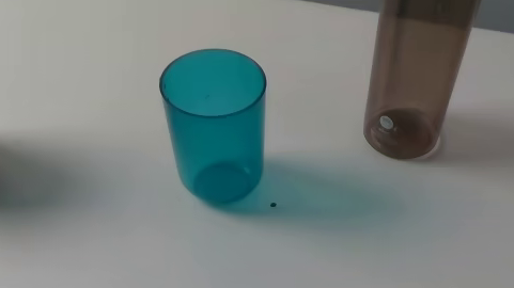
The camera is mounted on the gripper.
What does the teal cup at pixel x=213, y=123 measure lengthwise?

That's around 4.4 inches.

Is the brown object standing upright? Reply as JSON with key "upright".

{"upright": true}

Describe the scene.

A see-through teal cup stands on a white surface, casting a teal-tinted shadow to its right. A tall, see-through brown container stands at the upper right, cut off by the top of the photo. There is a small dark spot near the cup and a dark blur at the left edge.

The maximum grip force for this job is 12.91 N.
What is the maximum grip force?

The maximum grip force is 12.91 N.

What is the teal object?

A see-through cup

